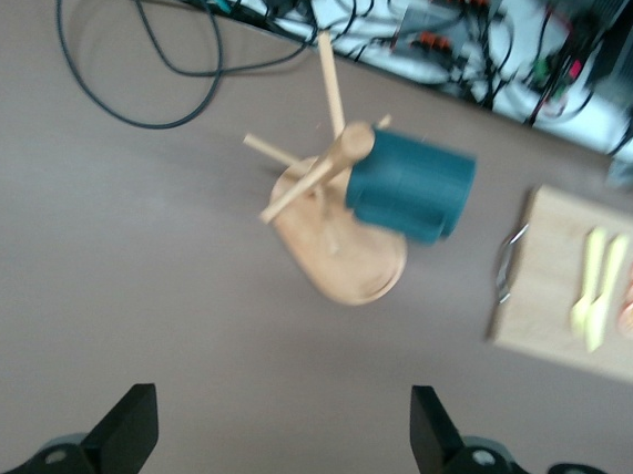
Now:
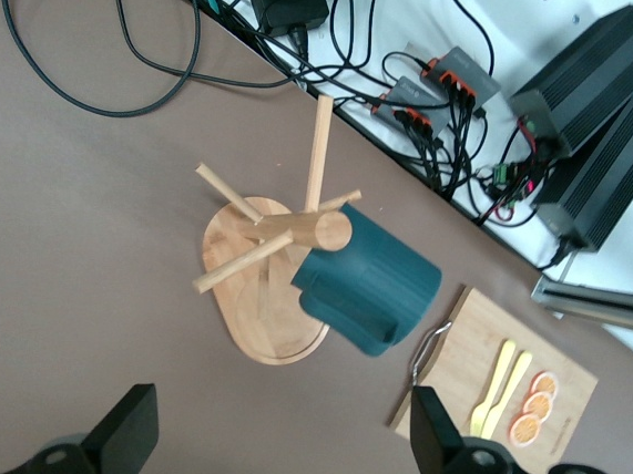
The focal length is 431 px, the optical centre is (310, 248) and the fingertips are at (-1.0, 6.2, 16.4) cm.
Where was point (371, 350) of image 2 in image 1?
[425, 241]
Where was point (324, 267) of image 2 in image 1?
[366, 182]
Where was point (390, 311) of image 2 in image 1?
[434, 206]
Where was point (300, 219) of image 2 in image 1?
[334, 146]
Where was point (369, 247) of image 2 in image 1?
[401, 156]
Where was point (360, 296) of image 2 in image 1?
[405, 199]
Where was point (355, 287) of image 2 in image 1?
[396, 193]
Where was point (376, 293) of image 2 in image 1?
[417, 193]
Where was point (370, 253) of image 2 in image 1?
[403, 160]
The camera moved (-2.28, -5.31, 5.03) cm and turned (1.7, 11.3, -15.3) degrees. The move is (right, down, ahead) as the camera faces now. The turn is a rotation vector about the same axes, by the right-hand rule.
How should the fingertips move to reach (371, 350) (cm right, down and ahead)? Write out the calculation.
Same point in image 1: (425, 241)
Lens distortion: small
Corrected for the turn = (425, 241) rotated by (-1.7, -11.3, 15.3) degrees = (335, 272)
Disparity in y = 272 - 350 = -78 px
Pixels from centre = 272 - 248 = 24 px
Depth = (focal length * move down - pixels from centre * move ahead) / disparity = (431 * (-5.31) - 24 * 5.03) / (-78) = (-2288.61 - 120.72) / (-78) = -2409.33 / (-78) = 30.9 cm
Right of the camera = (x - centre x) * depth / focal length = (371 - 310) * 30.9 / 431 = 4.4 cm
Down from the camera = (y - centre y) * depth / focal length = (350 - 248) * 30.9 / 431 = 7.3 cm
Offset = (right, down, depth) - fingertips = (4.4, 7.3, 30.9) - (-1.0, 6.2, 16.4) = (5.4, 1.1, 14.5) cm
Between the fingers? no
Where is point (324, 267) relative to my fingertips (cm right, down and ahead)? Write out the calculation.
Same point in image 1: (366, 182)
Lens distortion: small
Corrected for the turn = (366, 182) rotated by (-1.7, -11.3, 15.3) degrees = (295, 201)
Disparity in y = 201 - 267 = -66 px
Pixels from centre = 201 - 248 = -47 px
Depth = (focal length * move down - pixels from centre * move ahead) / disparity = (431 * (-5.31) - (-47) * 5.03) / (-66) = (-2288.61 - (-236.41)) / (-66) = -2052.2 / (-66) = 31.1 cm
Right of the camera = (x - centre x) * depth / focal length = (324 - 310) * 31.1 / 431 = 1.0 cm
Down from the camera = (y - centre y) * depth / focal length = (267 - 248) * 31.1 / 431 = 1.4 cm
Offset = (right, down, depth) - fingertips = (1.0, 1.4, 31.1) - (-1.0, 6.2, 16.4) = (2.0, -4.8, 14.7) cm
Between the fingers? no
